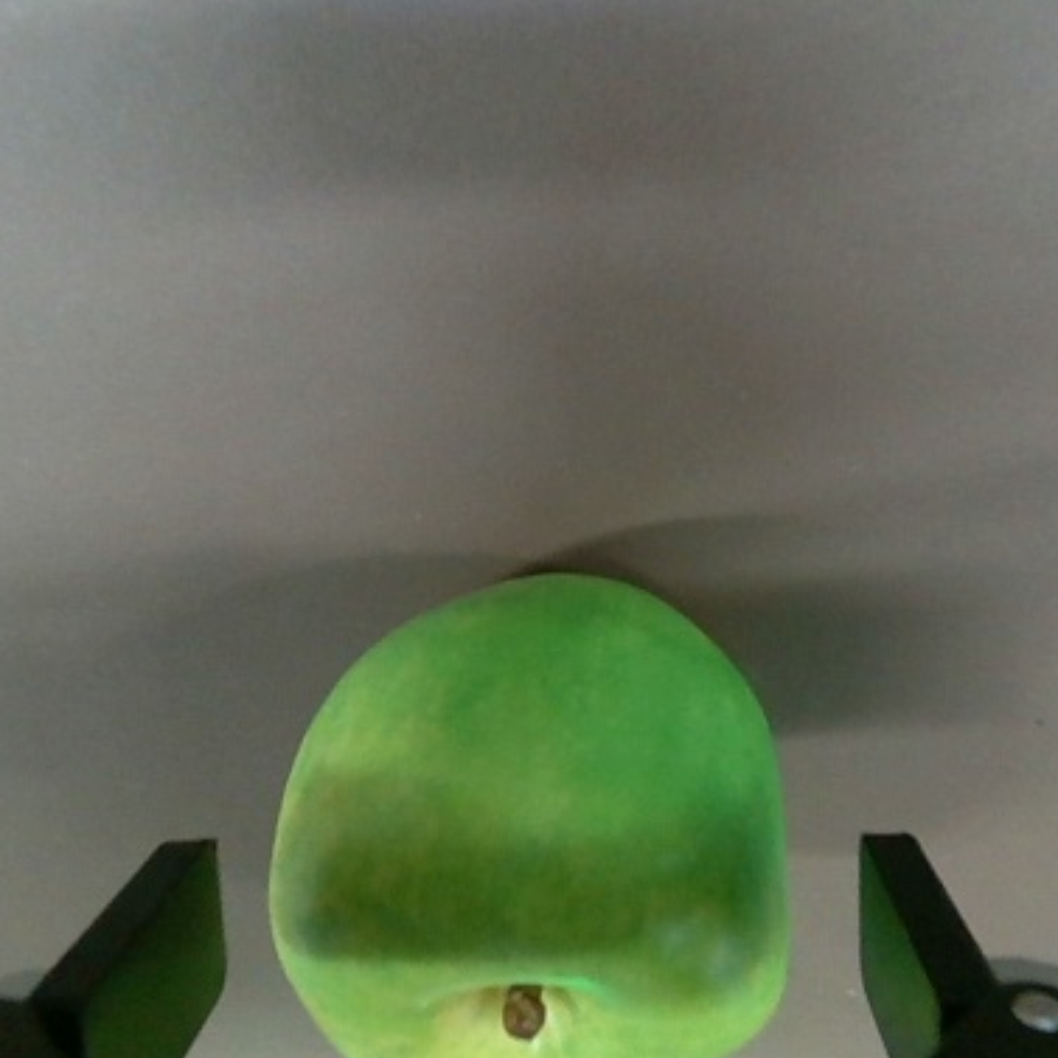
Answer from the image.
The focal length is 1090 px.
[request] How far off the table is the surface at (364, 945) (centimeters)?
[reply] 6.7cm.
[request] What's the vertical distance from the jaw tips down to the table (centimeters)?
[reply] 4.6cm.
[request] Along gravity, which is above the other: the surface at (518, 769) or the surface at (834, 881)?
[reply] The surface at (518, 769).
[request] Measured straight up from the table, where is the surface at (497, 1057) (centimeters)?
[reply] 6.6cm.
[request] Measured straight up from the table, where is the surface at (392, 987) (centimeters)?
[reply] 6.8cm.
